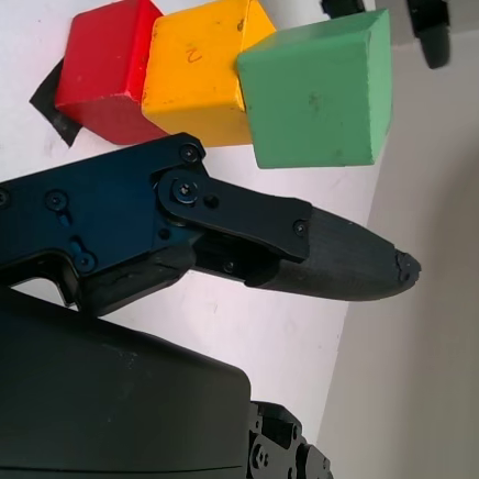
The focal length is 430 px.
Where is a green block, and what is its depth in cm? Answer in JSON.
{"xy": [318, 79], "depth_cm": 15.3}
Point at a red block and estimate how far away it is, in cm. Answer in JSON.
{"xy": [100, 88], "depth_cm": 19.0}
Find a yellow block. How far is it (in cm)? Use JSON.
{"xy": [193, 96], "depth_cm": 17.4}
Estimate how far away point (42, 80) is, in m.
0.201
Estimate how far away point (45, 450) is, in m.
0.061
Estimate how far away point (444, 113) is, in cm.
107.5
